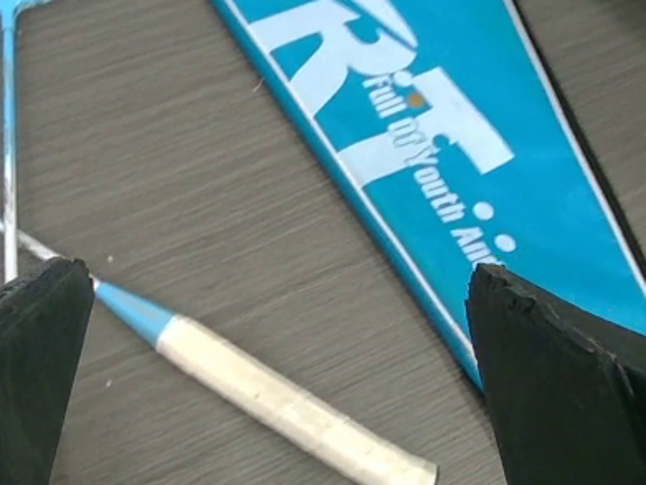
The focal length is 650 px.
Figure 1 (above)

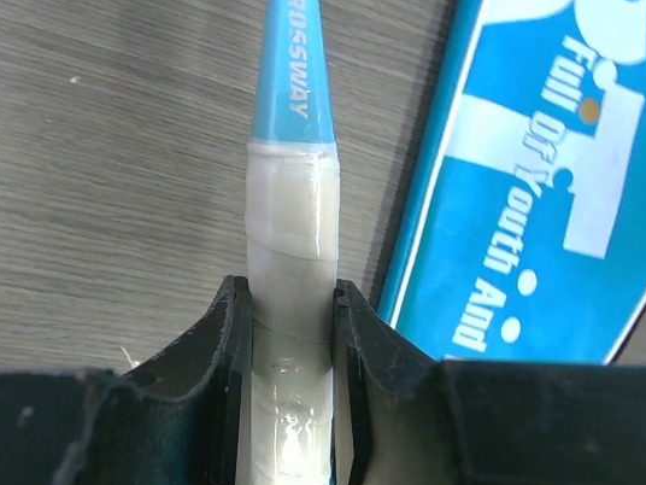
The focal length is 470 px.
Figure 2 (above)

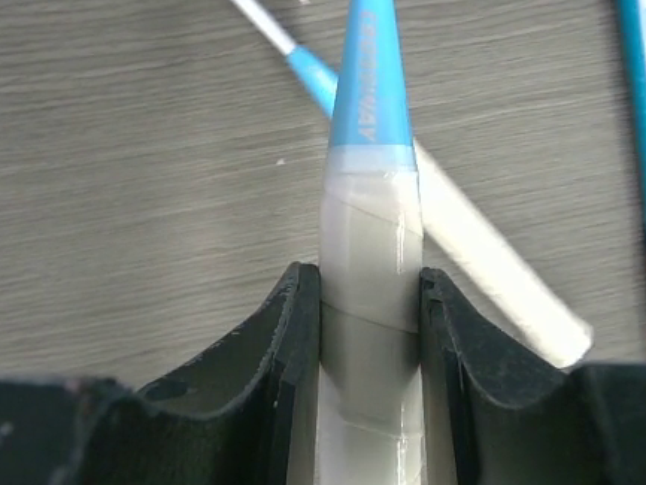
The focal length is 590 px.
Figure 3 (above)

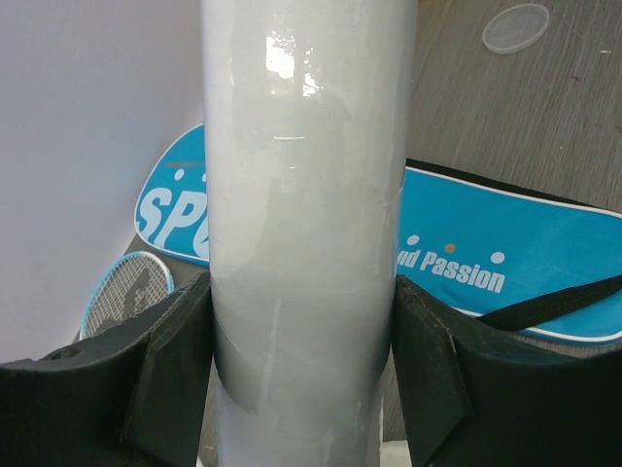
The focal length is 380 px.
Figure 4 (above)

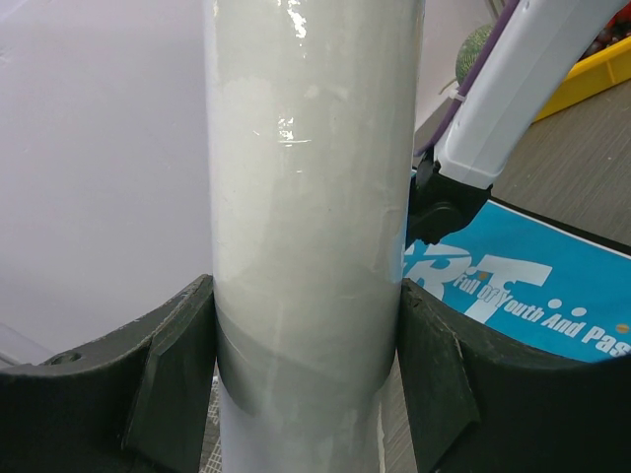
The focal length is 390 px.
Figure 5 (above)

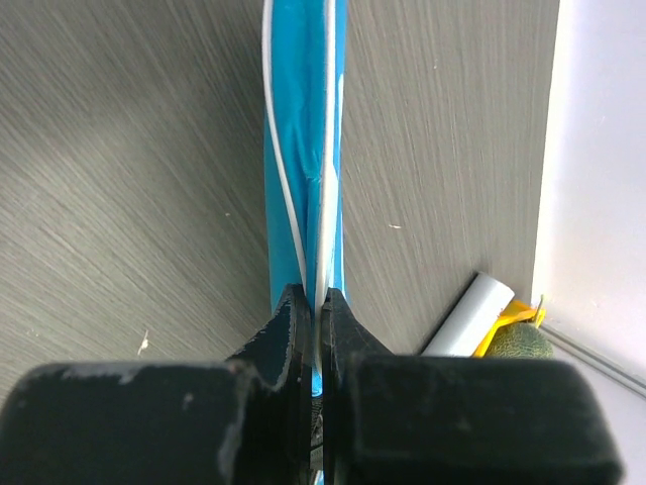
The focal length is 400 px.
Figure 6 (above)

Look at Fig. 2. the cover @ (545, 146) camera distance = 8.8 in.
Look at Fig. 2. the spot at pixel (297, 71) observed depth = 4.4 in.
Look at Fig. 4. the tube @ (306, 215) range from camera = 3.8 in.
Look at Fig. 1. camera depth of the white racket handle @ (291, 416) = 13.3 in.
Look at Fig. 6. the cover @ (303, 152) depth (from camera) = 5.3 in.
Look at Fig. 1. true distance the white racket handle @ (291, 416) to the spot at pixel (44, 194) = 8.0 in.
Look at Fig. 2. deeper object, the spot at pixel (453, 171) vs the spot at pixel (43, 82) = The spot at pixel (453, 171).
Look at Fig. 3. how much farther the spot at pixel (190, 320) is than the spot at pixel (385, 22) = 5.8 in.
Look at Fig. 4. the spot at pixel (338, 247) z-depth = 4.0 in.
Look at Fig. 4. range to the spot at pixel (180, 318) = 4.0 in.
